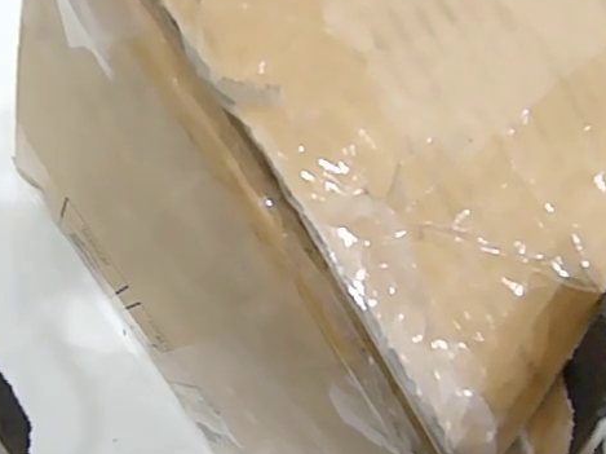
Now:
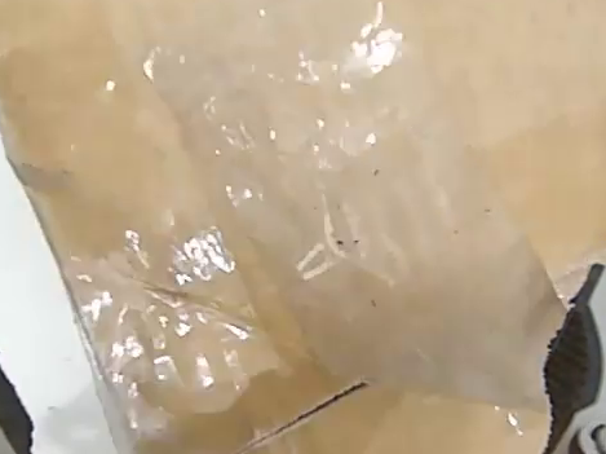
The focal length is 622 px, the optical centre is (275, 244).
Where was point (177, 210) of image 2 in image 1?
[395, 123]
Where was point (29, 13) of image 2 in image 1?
out of view
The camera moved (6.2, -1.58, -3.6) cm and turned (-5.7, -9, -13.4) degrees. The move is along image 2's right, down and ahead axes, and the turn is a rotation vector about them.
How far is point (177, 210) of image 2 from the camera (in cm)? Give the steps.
Match in image 1: (395, 123)
Lens distortion: small
Without the rotation = (395, 123) rotated by (5.7, 9, 13.4) degrees = (538, 96)
Parallax in x = 538 - 177 = 361 px
Pixels from centre = 538 - 275 = 263 px
Depth = (focal length * move right - pixels from centre * move ahead) / parallax = (622 * 6.2 - 263 * (-3.6)) / 361 = (3856.4 - (-946.8)) / 361 = 4803.2 / 361 = 13.3 cm
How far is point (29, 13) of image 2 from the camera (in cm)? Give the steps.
Match in image 1: out of view, so can't triangulate
Depth ~ 12.5 cm
